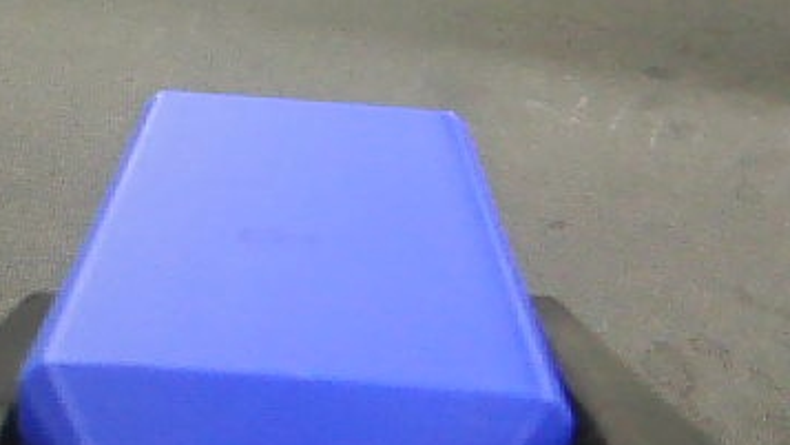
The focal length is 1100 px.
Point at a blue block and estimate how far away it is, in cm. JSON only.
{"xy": [293, 390], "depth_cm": 9.0}
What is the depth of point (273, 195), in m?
0.125
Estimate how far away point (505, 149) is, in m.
0.528
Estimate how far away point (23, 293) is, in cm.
42.7
